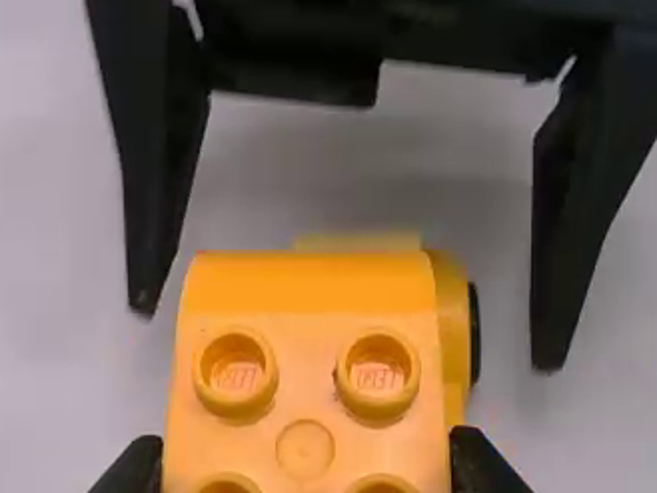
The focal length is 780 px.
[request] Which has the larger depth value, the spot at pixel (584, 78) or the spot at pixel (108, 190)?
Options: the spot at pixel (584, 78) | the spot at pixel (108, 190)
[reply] the spot at pixel (108, 190)
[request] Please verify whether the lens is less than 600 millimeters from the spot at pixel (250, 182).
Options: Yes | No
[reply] Yes
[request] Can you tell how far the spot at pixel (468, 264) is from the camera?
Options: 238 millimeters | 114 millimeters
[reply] 238 millimeters
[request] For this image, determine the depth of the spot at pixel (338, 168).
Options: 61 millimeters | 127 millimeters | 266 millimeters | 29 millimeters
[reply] 266 millimeters
